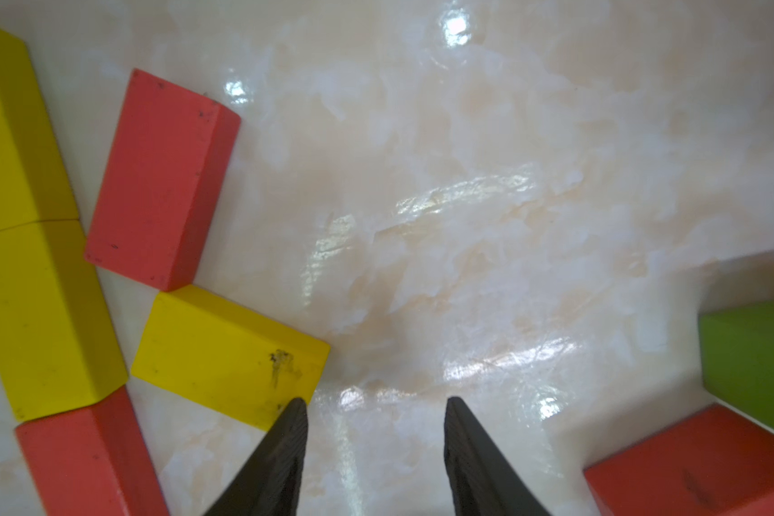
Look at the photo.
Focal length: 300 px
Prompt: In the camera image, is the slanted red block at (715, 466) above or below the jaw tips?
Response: below

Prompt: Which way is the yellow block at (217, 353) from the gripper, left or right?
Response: left

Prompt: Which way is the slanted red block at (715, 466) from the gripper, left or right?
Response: right

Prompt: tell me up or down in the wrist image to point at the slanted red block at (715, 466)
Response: down

